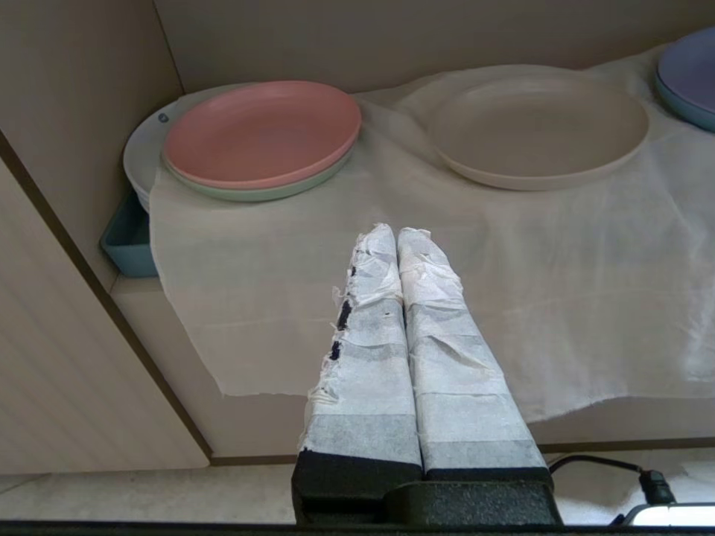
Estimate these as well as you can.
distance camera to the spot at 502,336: 0.45 meters.
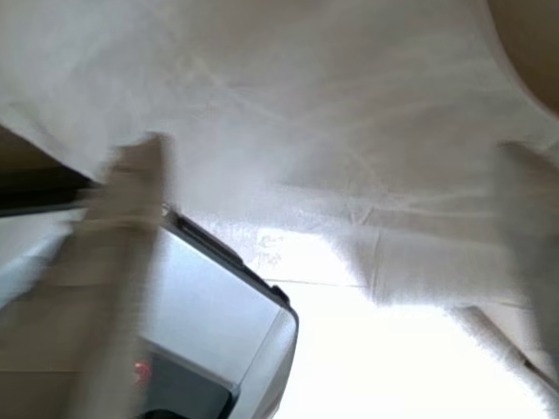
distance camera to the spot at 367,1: 0.23 meters.
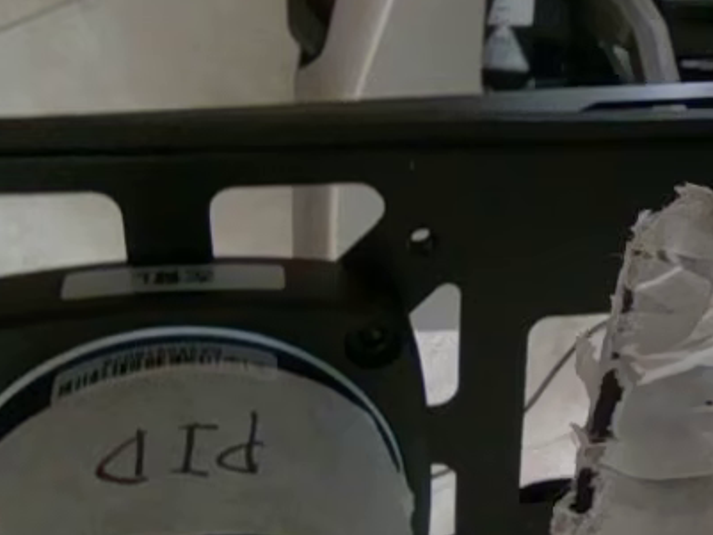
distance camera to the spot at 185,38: 1.08 meters.
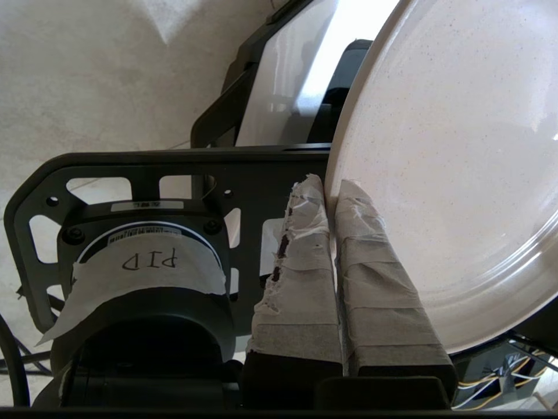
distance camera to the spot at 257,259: 0.27 meters.
